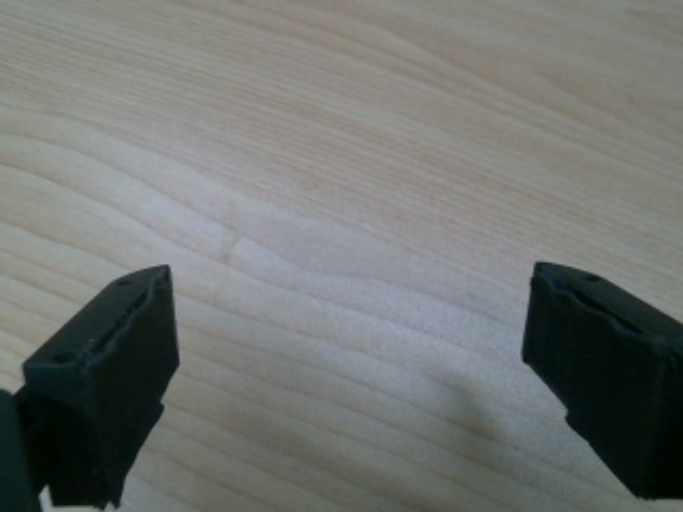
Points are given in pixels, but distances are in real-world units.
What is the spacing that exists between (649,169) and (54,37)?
23.2 centimetres

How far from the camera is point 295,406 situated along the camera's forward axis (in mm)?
117

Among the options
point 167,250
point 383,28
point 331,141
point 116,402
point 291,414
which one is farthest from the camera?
point 383,28

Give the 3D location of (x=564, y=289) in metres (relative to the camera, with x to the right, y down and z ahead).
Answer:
(0.040, 0.006, 0.085)

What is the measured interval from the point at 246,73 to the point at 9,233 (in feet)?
0.329

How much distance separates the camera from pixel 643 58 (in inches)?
7.47

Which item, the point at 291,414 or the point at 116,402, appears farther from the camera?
the point at 291,414

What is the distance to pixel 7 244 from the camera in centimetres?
13.5

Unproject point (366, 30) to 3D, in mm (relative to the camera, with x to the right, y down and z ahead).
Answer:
(10, -93, 192)

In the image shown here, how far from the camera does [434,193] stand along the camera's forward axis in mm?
152

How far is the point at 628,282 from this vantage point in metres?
0.140

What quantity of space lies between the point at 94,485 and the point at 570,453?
0.347ft

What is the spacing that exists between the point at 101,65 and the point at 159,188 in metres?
0.070

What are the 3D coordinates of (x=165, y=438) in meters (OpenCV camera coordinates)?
(-0.043, 0.045, 0.111)

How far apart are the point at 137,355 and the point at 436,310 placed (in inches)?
3.30

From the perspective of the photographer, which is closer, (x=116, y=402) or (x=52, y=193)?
(x=116, y=402)

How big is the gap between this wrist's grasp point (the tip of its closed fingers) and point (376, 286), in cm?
2.4

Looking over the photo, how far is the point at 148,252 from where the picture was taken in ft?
0.448

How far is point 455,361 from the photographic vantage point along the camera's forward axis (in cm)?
12.5

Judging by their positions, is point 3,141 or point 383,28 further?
point 383,28

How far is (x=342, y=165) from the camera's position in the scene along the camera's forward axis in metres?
0.156

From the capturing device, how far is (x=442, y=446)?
11.5cm

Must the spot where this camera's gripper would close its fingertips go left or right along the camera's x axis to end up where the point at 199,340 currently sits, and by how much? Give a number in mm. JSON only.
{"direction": "left", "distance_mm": 40}

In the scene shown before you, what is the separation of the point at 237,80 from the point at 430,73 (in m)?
0.074

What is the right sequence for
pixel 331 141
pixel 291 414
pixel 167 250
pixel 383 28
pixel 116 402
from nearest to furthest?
1. pixel 116 402
2. pixel 291 414
3. pixel 167 250
4. pixel 331 141
5. pixel 383 28

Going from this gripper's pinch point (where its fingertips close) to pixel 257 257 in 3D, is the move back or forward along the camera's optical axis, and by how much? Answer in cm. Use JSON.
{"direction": "forward", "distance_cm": 2.5}

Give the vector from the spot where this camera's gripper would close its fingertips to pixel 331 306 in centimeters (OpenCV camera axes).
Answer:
(-0.4, 0.8, 1.8)
